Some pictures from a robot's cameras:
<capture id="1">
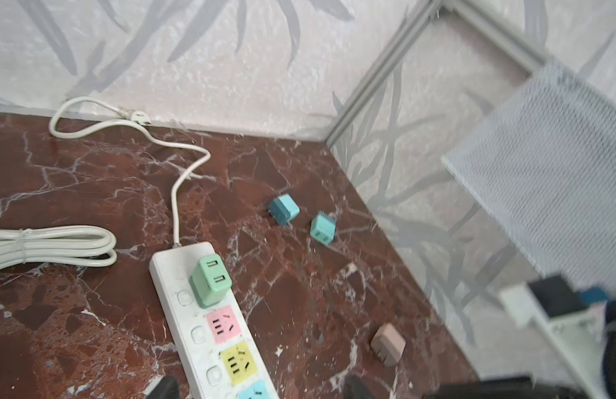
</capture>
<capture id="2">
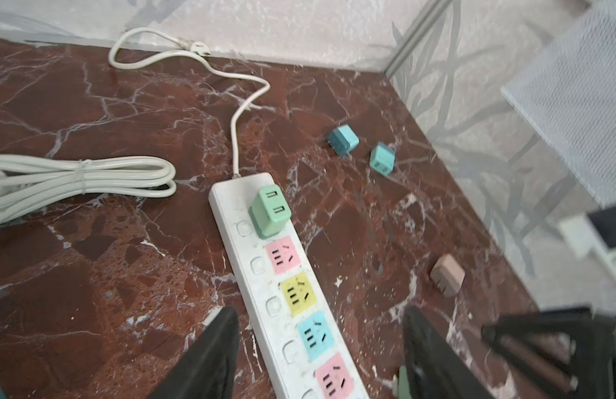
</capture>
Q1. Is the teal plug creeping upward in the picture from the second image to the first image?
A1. no

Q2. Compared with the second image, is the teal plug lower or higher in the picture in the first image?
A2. lower

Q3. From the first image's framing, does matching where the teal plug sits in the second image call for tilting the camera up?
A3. no

